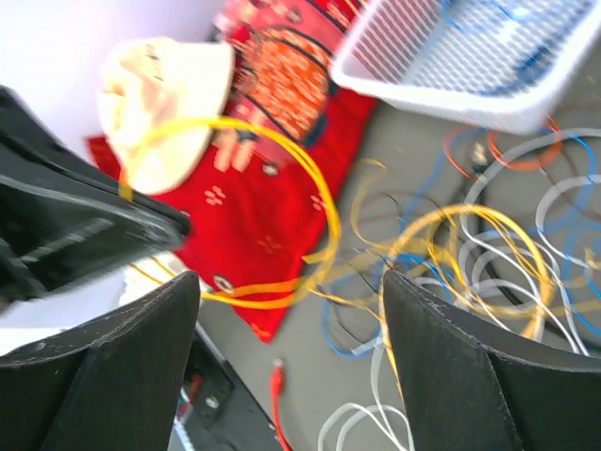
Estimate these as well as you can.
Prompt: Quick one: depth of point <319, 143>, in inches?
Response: 19.2 in

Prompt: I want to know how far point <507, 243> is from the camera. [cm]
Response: 35.8 cm

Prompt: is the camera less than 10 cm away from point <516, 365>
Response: yes

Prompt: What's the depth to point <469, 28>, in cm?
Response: 47.8 cm

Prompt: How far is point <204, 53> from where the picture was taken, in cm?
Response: 49.6 cm

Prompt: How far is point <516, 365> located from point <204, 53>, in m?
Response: 0.534 m

